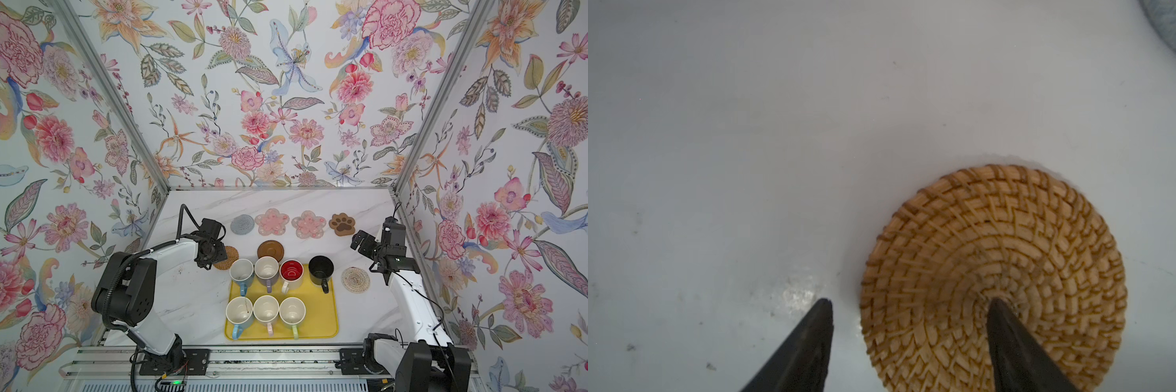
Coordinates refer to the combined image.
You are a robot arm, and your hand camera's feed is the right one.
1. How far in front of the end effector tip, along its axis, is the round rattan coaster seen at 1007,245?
Moving straight along its axis, the tool tip reaches the level of the round rattan coaster seen at 1007,245 after 1.8cm.
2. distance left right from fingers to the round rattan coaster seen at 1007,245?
Relative to the jaws, the side-to-side position of the round rattan coaster seen at 1007,245 is 3.9cm to the right.
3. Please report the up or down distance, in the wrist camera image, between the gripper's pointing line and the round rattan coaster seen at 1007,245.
In the gripper frame, the vertical correction needed to align with the round rattan coaster seen at 1007,245 is 1.5cm up.
